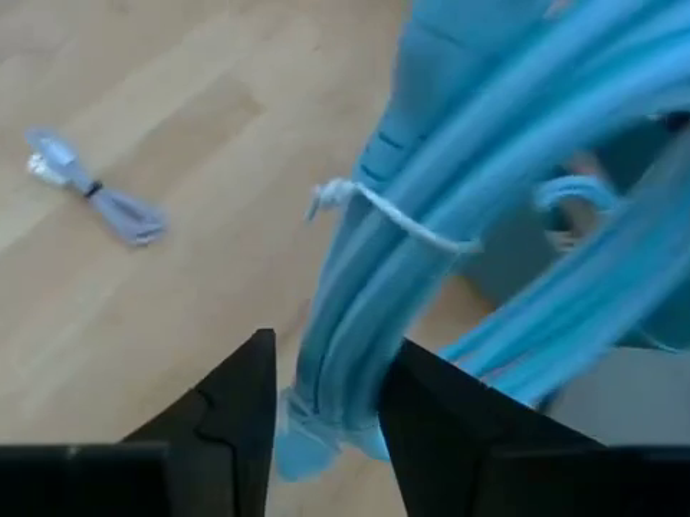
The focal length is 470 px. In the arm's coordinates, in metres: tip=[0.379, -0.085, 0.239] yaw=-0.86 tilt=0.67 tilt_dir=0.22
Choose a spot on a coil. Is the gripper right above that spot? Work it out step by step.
Coil: pixel (331, 352)
Where the gripper would land: (321, 344)
Error right in the picture: about -0.006 m (measured parallel to the ground, though from here the point appears right of the landing spot)
Error up in the picture: about -0.003 m
Picture right, in the arm's axes = (cos(yaw), sin(yaw)) = (cos(-0.86), sin(-0.86)) = (0.652, -0.758)
Picture up, in the arm's axes = (-sin(yaw), cos(yaw)) = (0.758, 0.652)
Move = error right * picture right + error up * picture up = -0.006 * (0.652, -0.758) + (-0.003) * (0.758, 0.652) = (-0.006, 0.003) m
New position = tip + move = (0.379, -0.085) + (-0.006, 0.003) = (0.373, -0.082) m
Distance to move = sqrt((-0.006)^2 + 0.003^2) = 0.007 m
Lined up (within 0.02 m)? 0.007 < 0.02, so yes
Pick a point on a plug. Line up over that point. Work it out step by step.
Plug: pixel (91, 193)
Where the gripper would land: (321, 344)
Error right in the picture: about -0.068 m
Error up in the picture: about 0.122 m
Picture right, in the arm's axes = (cos(yaw), sin(yaw)) = (cos(-0.86), sin(-0.86)) = (0.652, -0.758)
Picture up, in the arm's axes = (-sin(yaw), cos(yaw)) = (0.758, 0.652)
Move = error right * picture right + error up * picture up = -0.068 * (0.652, -0.758) + 0.122 * (0.758, 0.652) = (0.048, 0.131) m
New position = tip + move = (0.379, -0.085) + (0.048, 0.131) = (0.427, 0.046) m
Distance to move = sqrt(0.048^2 + 0.131^2) = 0.140 m
Lined up already (within 0.02 m)? 0.140 >= 0.02, so no
